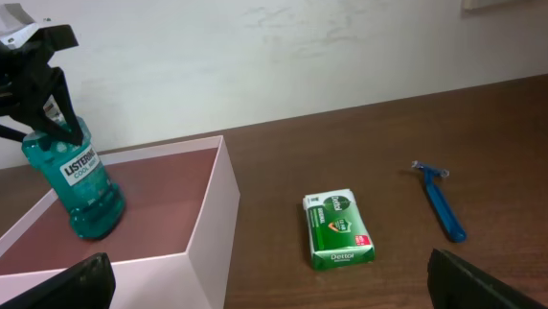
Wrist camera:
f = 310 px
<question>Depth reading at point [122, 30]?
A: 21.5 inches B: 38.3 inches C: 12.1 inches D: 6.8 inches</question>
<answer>A: 21.5 inches</answer>
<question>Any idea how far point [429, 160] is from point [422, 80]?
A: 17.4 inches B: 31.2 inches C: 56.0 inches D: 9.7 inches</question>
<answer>D: 9.7 inches</answer>
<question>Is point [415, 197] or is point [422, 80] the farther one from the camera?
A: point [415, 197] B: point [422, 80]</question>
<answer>B: point [422, 80]</answer>
